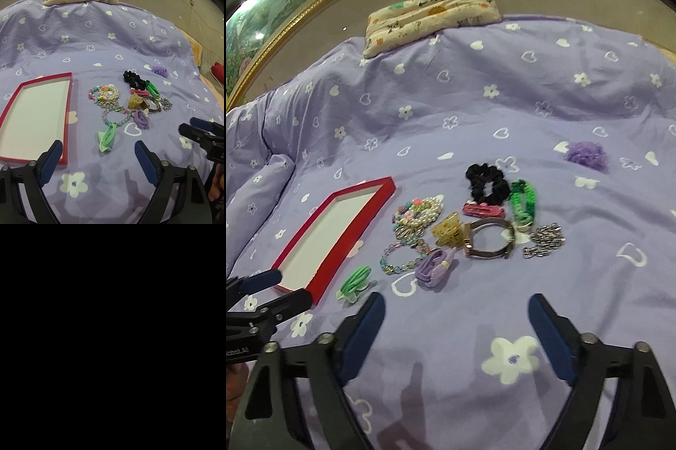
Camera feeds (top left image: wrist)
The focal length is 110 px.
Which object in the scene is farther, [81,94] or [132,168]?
[81,94]

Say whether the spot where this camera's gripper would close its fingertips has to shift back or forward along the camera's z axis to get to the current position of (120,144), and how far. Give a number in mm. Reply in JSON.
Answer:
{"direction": "forward", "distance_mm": 63}

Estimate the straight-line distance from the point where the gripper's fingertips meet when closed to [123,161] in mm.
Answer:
69

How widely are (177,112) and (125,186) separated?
24.9 cm

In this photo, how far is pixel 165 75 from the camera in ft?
1.343

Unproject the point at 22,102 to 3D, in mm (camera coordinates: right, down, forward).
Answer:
(-280, -30, 247)

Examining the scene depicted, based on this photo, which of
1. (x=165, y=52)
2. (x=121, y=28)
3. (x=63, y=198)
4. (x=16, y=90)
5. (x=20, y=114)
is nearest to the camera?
(x=63, y=198)

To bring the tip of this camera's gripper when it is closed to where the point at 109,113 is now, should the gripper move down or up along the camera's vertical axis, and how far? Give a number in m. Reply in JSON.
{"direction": "up", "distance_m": 0.034}

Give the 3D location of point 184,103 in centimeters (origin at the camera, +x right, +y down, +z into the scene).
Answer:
(25.6, -3.1, 31.1)

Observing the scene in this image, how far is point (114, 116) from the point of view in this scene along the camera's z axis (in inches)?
9.62

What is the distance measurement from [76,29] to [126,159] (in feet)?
1.937

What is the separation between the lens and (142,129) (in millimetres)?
224

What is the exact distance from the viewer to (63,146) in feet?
0.494

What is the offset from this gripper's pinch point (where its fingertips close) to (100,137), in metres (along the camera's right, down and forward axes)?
(-0.004, 0.010, 0.060)

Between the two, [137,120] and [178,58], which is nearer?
[137,120]

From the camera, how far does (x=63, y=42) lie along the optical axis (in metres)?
0.401

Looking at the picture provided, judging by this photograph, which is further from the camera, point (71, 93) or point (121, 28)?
point (121, 28)

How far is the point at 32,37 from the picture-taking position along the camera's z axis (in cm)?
30.9

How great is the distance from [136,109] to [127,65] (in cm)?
25.5

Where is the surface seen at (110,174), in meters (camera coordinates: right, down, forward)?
(0.000, 0.095, 0.143)

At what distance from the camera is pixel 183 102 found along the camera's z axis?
315mm

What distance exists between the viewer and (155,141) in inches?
7.92

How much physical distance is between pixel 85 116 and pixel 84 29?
478mm

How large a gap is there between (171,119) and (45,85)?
40.7cm

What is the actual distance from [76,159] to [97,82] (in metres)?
0.239

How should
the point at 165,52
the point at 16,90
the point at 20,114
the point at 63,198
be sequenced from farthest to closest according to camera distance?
the point at 165,52 → the point at 16,90 → the point at 20,114 → the point at 63,198

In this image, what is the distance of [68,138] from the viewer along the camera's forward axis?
0.191 meters
